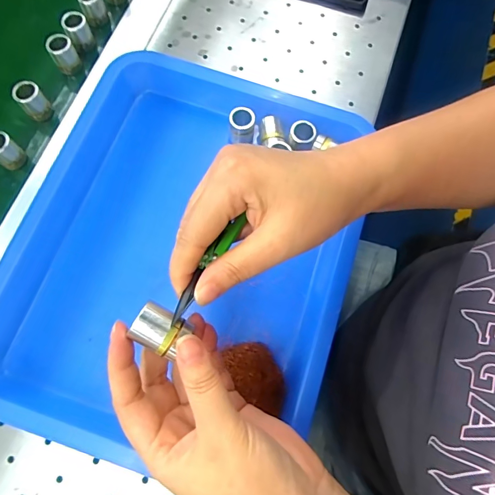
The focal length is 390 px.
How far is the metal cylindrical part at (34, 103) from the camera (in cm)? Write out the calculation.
Endpoints: (16, 83), (48, 118)
Actual size ≈ 4.6 cm
Size in pixels = √((48 − 16)² + (118 − 83)²) = 47 px
Depth = focal length × actual size / size in pixels = 390 × 4.6 / 47 = 38.2 cm
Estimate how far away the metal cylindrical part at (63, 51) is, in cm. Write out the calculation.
Endpoints: (51, 34), (74, 72)
Actual size ≈ 4.4 cm
Size in pixels = √((74 − 51)² + (72 − 34)²) = 44 px
Depth = focal length × actual size / size in pixels = 390 × 4.4 / 44 = 39.0 cm
